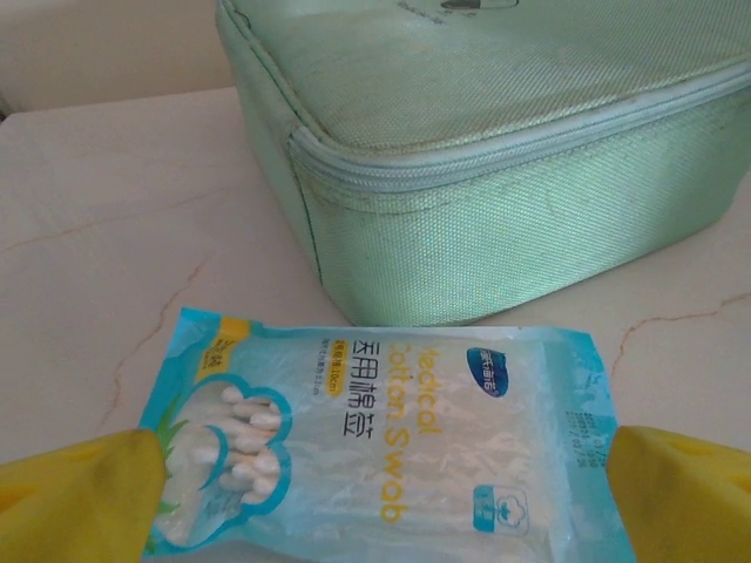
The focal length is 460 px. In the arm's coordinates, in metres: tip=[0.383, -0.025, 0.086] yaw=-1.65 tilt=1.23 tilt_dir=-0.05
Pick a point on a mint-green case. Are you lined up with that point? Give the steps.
Mint-green case: pixel (505, 153)
Where the gripper would land if lowered straight down: (398, 545)
Offset right in the picture: about 0.040 m
Offset up in the picture: about 0.090 m
Picture right, in the arm's axes = (cos(yaw), sin(yaw)) = (cos(-1.65), sin(-1.65)) = (-0.079, -0.997)
Picture up, in the arm's axes = (-sin(yaw), cos(yaw)) = (0.997, -0.079)
Move = offset right * picture right + offset up * picture up = 0.040 * (-0.079, -0.997) + 0.090 * (0.997, -0.079) = (0.087, -0.047) m
New position = tip + move = (0.383, -0.025) + (0.087, -0.047) = (0.470, -0.072) m
Distance to move = sqrt(0.087^2 + (-0.047)^2) = 0.099 m
Lined up (within 0.02 m)? 0.099 >= 0.02, so no
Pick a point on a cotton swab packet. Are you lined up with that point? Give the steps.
Cotton swab packet: pixel (376, 434)
Where the gripper would land if lowered straight down: (398, 545)
Offset right in the picture: about -0.007 m
Offset up in the picture: about 0.034 m
Picture right, in the arm's axes = (cos(yaw), sin(yaw)) = (cos(-1.65), sin(-1.65)) = (-0.079, -0.997)
Picture up, in the arm's axes = (-sin(yaw), cos(yaw)) = (0.997, -0.079)
Move = offset right * picture right + offset up * picture up = -0.007 * (-0.079, -0.997) + 0.034 * (0.997, -0.079) = (0.034, 0.004) m
New position = tip + move = (0.383, -0.025) + (0.034, 0.004) = (0.417, -0.021) m
Distance to move = sqrt(0.034^2 + 0.004^2) = 0.034 m
Lined up (within 0.02 m)? 0.034 >= 0.02, so no
